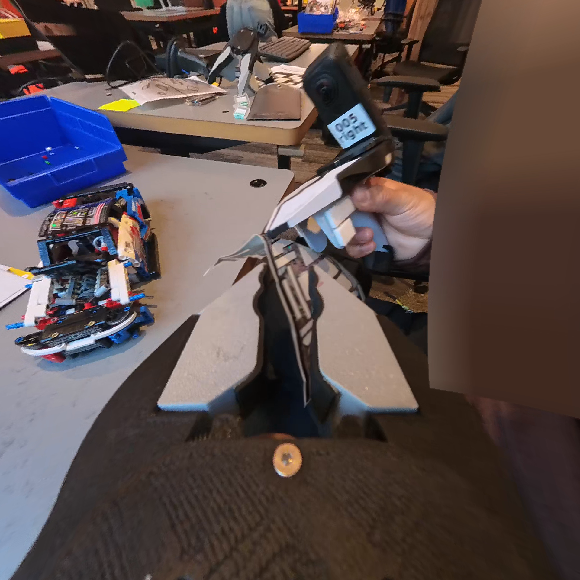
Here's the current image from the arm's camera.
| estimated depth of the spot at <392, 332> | 9 centimeters |
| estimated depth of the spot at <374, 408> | 6 centimeters |
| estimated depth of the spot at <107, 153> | 48 centimeters |
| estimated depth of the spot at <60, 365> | 26 centimeters |
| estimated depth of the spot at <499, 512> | 5 centimeters |
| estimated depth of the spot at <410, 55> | 252 centimeters |
